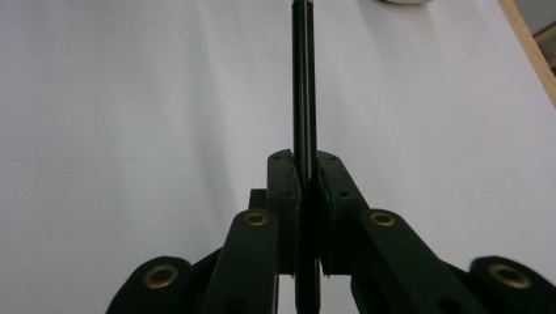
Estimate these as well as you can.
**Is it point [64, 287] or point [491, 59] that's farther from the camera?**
point [491, 59]

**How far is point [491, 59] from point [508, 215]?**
6.8 inches

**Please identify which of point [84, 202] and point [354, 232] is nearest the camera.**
point [354, 232]

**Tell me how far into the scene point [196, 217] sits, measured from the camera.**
6.1 inches

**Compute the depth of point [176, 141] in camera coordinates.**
6.4 inches

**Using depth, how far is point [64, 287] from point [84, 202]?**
1.5 inches

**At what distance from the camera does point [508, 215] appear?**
9.4 inches

